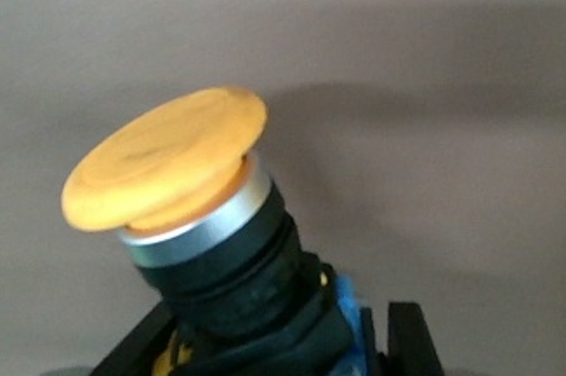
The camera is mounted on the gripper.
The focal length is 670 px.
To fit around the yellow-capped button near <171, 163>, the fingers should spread 4.0 centimeters.
